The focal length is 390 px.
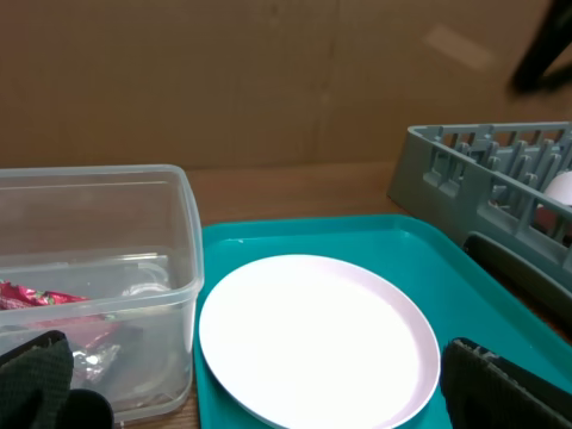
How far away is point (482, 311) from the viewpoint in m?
0.38

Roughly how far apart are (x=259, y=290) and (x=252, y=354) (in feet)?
0.22

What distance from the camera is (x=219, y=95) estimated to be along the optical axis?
56.9cm

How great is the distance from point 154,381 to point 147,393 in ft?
0.04

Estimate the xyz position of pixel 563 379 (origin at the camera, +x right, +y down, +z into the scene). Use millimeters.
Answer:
(220, 131, 321)

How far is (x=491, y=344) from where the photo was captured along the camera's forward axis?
342mm

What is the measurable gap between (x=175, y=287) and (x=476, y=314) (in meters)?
0.28

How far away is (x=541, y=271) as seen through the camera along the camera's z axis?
39.3cm

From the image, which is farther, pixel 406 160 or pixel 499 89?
pixel 499 89

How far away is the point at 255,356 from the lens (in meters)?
0.29

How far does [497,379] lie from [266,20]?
557 millimetres

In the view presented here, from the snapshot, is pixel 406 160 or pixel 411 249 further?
pixel 406 160

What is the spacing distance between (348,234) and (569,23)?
28.2 centimetres

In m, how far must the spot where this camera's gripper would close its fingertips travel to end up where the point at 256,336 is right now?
0.23

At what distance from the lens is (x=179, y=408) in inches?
10.16

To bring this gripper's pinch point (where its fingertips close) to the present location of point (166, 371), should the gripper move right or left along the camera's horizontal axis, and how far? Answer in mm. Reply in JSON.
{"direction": "left", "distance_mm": 66}

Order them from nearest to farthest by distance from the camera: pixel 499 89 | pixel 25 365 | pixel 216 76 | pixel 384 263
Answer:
pixel 25 365 → pixel 384 263 → pixel 216 76 → pixel 499 89

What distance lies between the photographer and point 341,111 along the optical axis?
650 millimetres

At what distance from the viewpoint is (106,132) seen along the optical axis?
543 millimetres

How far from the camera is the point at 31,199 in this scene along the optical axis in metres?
0.32

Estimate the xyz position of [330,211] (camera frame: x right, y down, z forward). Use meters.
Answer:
(0.059, -0.004, 0.531)

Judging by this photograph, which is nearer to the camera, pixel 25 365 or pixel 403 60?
pixel 25 365

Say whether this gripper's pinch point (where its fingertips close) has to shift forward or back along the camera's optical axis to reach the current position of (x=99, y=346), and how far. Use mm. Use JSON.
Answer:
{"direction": "forward", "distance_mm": 105}

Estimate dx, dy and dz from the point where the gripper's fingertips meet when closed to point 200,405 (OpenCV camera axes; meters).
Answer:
(-0.048, 0.091, 0.153)

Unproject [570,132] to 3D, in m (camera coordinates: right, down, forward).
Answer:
(0.479, -0.138, 0.685)

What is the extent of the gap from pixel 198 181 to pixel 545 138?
57.6cm

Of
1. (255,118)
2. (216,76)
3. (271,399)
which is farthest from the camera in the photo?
(255,118)
